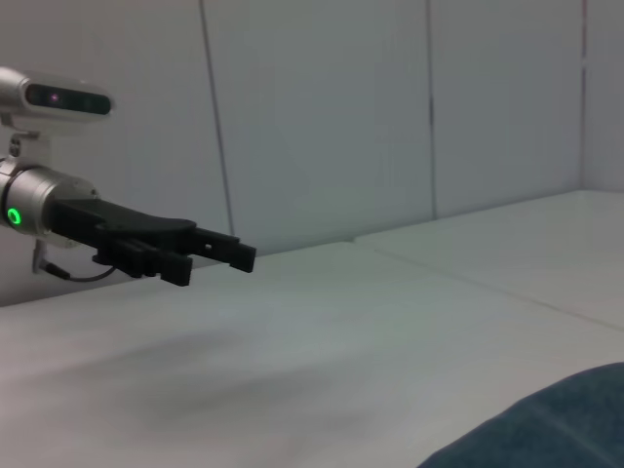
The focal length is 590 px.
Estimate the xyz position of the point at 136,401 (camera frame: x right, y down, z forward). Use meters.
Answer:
(-0.152, 0.139, 0.500)

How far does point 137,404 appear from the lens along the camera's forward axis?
496 millimetres

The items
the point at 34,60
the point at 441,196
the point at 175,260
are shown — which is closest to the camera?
the point at 175,260

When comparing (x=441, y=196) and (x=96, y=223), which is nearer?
(x=96, y=223)

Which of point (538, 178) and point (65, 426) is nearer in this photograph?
point (65, 426)

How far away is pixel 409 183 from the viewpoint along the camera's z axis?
40.52 inches

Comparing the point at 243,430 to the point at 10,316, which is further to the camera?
the point at 10,316

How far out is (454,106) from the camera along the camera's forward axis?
1039 mm

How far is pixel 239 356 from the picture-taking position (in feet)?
1.870

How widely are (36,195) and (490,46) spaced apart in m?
0.846

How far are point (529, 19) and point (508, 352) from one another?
2.508 ft

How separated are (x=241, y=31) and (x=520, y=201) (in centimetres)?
63.2

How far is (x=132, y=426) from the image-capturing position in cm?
46.1

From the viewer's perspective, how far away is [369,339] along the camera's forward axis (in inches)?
23.02

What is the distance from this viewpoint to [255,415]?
1.509 feet

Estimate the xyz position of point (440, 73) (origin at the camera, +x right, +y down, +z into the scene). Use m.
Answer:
(0.208, -0.276, 1.011)

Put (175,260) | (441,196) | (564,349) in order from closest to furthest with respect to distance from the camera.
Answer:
1. (175,260)
2. (564,349)
3. (441,196)

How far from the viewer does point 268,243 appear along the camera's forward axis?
36.66 inches

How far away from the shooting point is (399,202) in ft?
3.372

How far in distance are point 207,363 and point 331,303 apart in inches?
7.39

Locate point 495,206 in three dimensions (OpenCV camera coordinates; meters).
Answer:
(0.339, -0.056, 1.133)

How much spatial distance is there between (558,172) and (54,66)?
36.48 inches

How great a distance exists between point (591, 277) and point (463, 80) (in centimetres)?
46.3
